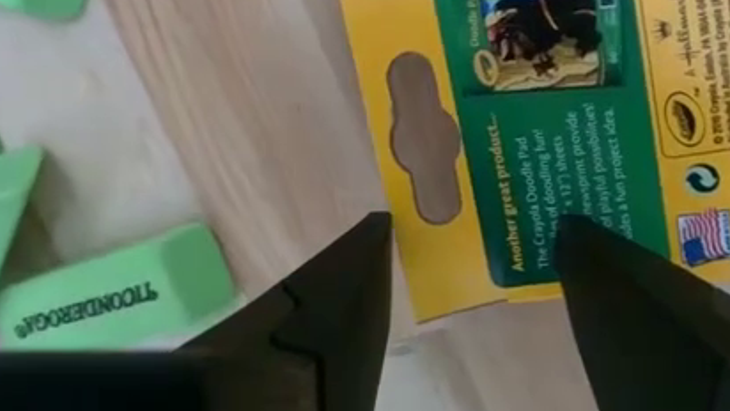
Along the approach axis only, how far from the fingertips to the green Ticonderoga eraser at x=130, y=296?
The approach-axis offset between the TCP and the green Ticonderoga eraser at x=130, y=296 is 12 mm.
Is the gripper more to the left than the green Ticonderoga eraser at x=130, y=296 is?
No
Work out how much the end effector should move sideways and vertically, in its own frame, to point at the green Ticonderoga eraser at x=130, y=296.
The in-plane displacement from the gripper axis to the green Ticonderoga eraser at x=130, y=296 amounts to 76 mm to the left and 22 mm down.
